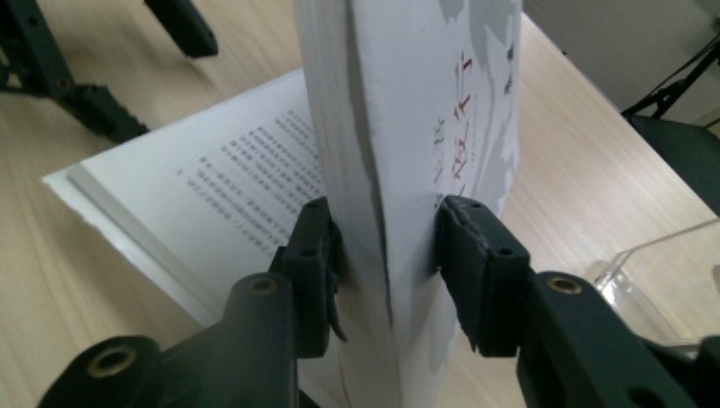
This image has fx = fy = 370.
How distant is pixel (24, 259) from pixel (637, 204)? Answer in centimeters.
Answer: About 45 centimetres
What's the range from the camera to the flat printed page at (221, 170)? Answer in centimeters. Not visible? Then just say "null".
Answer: About 20 centimetres
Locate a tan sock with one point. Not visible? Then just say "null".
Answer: null
